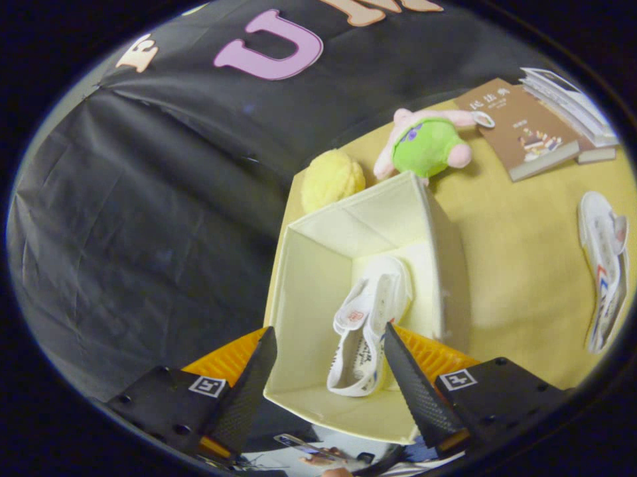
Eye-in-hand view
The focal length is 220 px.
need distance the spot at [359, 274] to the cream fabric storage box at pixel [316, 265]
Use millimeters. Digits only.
87
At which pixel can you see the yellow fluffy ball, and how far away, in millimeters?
[331, 179], 424 millimeters
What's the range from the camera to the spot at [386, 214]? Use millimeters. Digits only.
246
